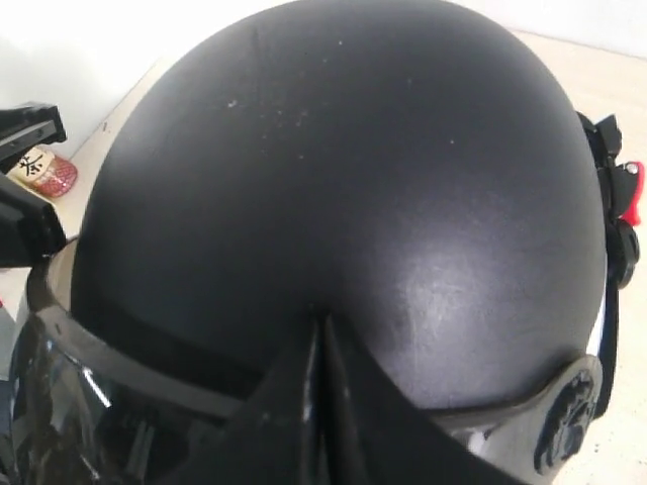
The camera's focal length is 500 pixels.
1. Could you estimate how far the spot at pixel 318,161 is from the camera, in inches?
5
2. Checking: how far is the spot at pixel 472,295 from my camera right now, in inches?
5
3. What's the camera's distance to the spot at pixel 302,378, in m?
0.09
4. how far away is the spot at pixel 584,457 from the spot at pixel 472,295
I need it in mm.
362
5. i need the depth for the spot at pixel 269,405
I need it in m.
0.08
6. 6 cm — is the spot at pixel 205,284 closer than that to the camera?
nope
